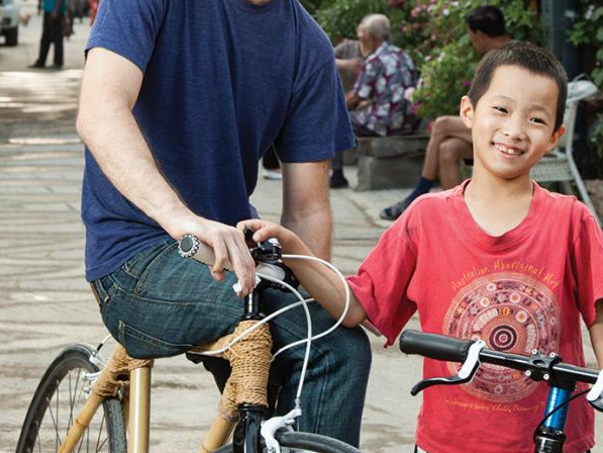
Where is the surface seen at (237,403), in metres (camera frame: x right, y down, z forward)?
(-0.12, 0.32, 3.21)

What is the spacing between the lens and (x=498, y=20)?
40.2 ft

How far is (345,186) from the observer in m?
15.0

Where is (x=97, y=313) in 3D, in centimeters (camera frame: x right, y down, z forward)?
(-103, 44, 892)

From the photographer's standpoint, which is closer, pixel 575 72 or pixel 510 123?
pixel 510 123

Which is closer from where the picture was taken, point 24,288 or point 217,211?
point 217,211

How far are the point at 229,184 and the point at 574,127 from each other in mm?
9466

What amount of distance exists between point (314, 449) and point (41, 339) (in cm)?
539

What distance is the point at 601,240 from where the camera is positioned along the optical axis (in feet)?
11.7

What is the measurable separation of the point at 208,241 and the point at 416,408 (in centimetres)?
425

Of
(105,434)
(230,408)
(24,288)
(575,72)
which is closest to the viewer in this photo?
(230,408)

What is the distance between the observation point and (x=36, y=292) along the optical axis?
31.3 feet

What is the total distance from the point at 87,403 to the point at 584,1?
9.83 m

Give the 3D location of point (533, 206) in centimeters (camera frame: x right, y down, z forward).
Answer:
(47, -4, 358)

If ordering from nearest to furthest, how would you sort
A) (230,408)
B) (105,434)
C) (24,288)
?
(230,408)
(105,434)
(24,288)

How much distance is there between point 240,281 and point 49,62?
31859 millimetres

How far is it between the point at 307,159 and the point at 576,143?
976 centimetres

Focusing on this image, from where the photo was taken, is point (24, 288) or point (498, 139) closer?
point (498, 139)

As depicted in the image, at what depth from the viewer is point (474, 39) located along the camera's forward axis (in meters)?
12.4

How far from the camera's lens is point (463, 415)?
3511 mm

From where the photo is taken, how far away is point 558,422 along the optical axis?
3024 mm

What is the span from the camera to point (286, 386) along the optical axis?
3.41m

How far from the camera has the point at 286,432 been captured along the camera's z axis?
314cm
